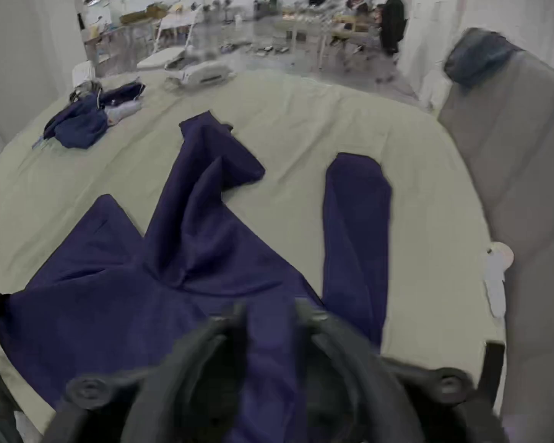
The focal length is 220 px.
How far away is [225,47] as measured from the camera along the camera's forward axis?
267.4 centimetres

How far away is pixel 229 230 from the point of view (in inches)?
10.69

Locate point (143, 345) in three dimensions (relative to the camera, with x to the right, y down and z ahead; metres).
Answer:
(-0.147, 0.141, 0.188)

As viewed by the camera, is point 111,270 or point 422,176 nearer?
point 111,270

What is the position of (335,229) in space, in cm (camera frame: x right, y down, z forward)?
(8.1, 1.2, 29.4)

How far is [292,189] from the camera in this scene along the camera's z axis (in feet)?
1.101

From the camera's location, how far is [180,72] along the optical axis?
1.671 feet

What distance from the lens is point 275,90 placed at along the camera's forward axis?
1.888 feet

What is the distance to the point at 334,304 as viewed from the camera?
0.771ft

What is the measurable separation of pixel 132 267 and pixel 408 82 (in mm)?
3188

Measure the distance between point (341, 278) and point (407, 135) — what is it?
455 mm

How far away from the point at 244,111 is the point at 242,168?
239mm

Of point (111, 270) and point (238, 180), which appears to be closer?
point (111, 270)

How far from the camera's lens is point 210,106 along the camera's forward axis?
491mm

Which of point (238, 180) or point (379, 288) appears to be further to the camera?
point (238, 180)

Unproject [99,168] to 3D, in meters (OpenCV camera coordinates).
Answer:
(-0.367, -0.104, 0.343)

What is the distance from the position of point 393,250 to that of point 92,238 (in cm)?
44.6

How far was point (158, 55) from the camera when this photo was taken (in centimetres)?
116.9

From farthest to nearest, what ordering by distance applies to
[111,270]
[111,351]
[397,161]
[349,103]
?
1. [349,103]
2. [397,161]
3. [111,270]
4. [111,351]

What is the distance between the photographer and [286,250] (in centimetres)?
27.6

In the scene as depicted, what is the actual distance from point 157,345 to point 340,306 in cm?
21.0

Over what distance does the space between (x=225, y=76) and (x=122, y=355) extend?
0.787m

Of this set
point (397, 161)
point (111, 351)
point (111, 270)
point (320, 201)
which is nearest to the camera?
point (111, 351)
